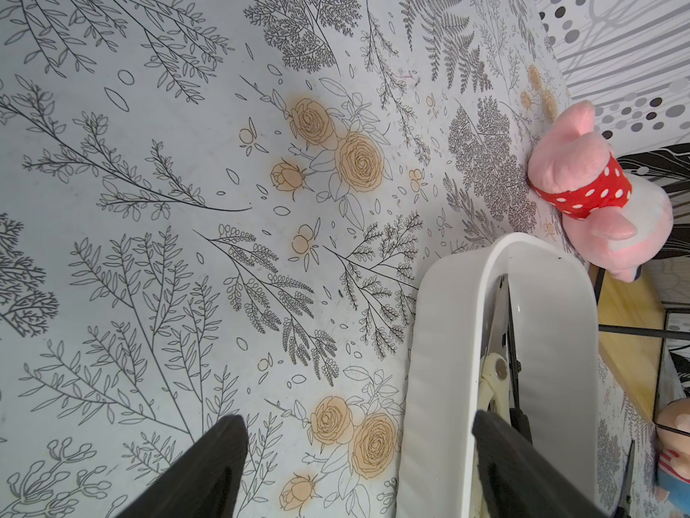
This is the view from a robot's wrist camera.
Question: From the camera's point of view, is pixel (564, 216) more than 0.6 metres away? Answer yes or no.
Answer: No.

Question: Is it pixel (36, 472) or pixel (531, 286) that's closer to the camera?
Answer: Pixel (36, 472), it seems.

Question: camera to pixel (184, 475) distance pls
[m]
Answer: Somewhere near 0.068 metres.

Question: Given pixel (362, 171) and pixel (248, 379), return the one farther from the camera.
Answer: Pixel (362, 171) is farther.

Question: Find the depth of pixel (45, 33). [m]
Answer: It's roughly 0.122 metres from the lens.

